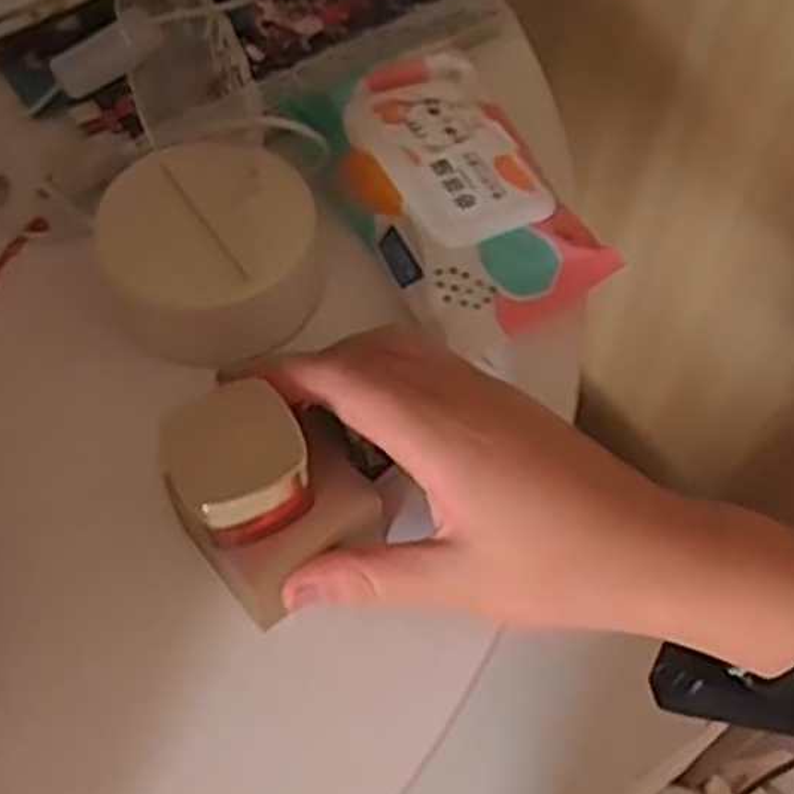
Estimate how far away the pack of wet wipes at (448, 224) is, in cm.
48.8
